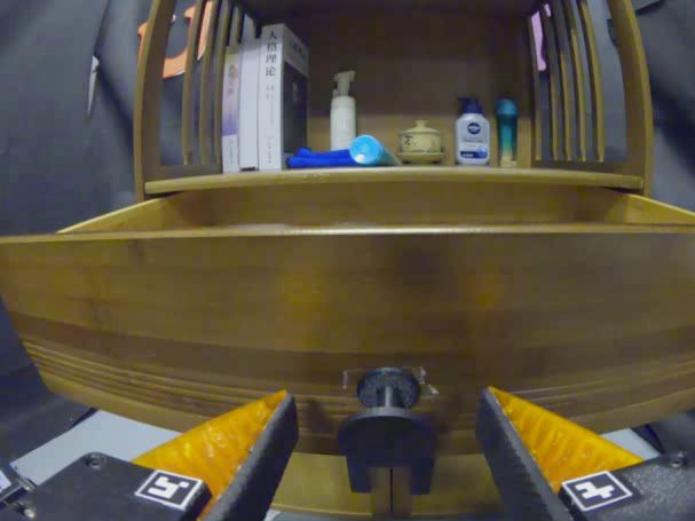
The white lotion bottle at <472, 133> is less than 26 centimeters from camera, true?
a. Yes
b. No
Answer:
b. No
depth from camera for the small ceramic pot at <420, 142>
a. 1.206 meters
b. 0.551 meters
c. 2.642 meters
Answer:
b. 0.551 meters
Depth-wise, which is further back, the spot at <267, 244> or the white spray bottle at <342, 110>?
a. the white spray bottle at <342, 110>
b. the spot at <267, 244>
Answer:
a. the white spray bottle at <342, 110>
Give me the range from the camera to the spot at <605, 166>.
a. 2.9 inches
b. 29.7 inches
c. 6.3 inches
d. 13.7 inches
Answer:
d. 13.7 inches
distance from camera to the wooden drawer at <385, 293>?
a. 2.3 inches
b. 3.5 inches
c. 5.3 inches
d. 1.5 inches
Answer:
c. 5.3 inches
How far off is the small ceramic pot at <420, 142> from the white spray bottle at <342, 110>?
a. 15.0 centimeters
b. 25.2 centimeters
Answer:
a. 15.0 centimeters
